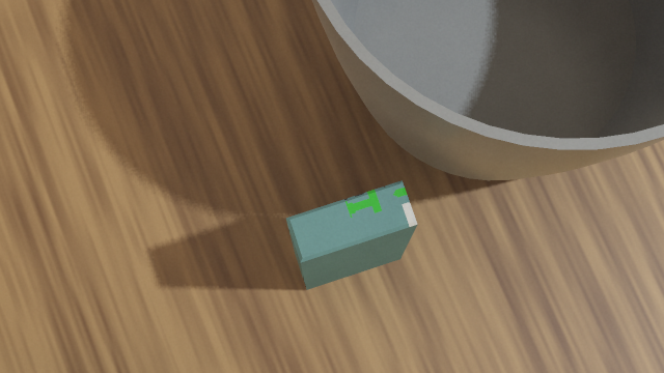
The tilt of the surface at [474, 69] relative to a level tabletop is 0°.
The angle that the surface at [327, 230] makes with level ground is 0°.
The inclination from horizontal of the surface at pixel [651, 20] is 79°.
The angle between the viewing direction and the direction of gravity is 12°.
